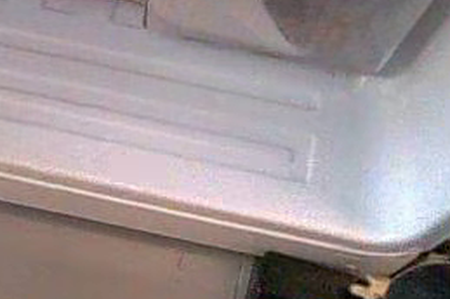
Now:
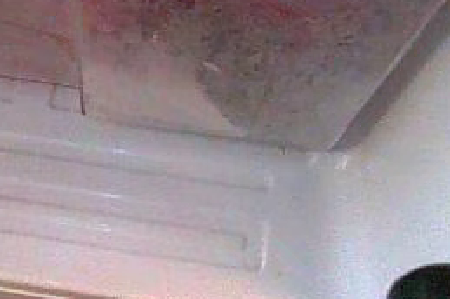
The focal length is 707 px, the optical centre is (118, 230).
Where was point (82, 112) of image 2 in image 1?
[143, 26]
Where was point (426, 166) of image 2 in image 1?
out of view
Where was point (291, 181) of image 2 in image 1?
[339, 103]
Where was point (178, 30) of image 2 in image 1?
out of view
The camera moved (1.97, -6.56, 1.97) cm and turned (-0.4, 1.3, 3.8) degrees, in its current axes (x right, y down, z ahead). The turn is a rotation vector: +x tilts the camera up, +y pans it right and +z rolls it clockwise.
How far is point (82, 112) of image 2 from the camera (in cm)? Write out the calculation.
In image 1: (143, 26)
Lens distortion: small
Corrected for the turn = (143, 26) rotated by (0.4, -1.3, -3.8) degrees = (113, 20)
Shift in y = 20 - 112 = -92 px
Pixels from centre = 20 - 230 = -210 px
Depth = (focal length * move down - pixels from centre * move ahead) / shift = (707 * (-6.56) - (-210) * 1.97) / (-92) = (-4637.92 - (-413.7)) / (-92) = -4224.22 / (-92) = 45.9 cm
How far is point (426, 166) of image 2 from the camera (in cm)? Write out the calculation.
In image 1: out of view, so can't triangulate
Estimated depth ≈ 35.3 cm
